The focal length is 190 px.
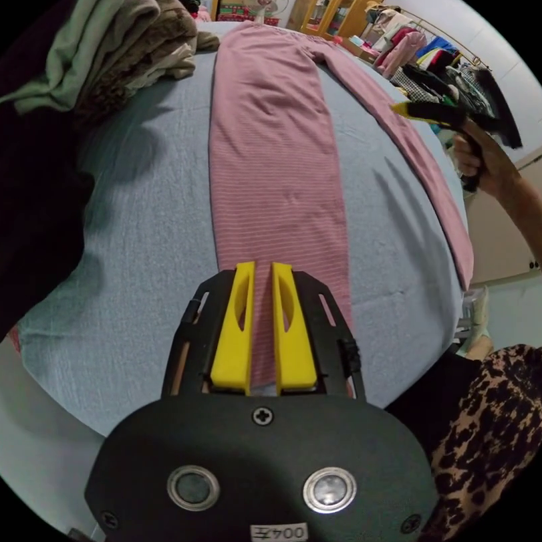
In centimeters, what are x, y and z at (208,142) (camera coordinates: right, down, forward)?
(-7.9, -16.8, 20.4)

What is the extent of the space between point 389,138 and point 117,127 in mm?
519

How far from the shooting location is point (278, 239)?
0.199 meters

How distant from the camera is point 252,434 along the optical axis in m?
0.041

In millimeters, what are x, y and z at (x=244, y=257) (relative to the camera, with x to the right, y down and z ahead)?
(-26, -13, 186)

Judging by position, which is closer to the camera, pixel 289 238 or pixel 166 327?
pixel 166 327

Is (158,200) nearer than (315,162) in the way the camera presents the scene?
Yes

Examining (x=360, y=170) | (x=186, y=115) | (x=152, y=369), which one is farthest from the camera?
(x=360, y=170)

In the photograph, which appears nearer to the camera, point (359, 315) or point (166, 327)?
point (166, 327)

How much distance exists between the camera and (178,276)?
17.1cm

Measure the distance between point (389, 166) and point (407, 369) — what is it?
34.9cm

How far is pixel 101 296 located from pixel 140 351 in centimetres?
7.1

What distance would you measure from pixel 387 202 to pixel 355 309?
0.184 m

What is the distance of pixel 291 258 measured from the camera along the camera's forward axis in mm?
200

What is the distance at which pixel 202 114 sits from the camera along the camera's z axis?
0.684ft

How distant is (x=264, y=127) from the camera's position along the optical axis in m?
0.223

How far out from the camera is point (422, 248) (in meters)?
0.266

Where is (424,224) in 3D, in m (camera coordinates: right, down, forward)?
(0.290, -0.086, 0.280)

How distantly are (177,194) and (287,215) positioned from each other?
126 millimetres

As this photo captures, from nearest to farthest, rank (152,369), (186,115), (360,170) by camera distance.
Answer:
(152,369)
(186,115)
(360,170)

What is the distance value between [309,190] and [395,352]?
0.816 ft

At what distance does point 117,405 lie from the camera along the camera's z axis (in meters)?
0.129

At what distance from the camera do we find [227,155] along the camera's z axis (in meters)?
0.202
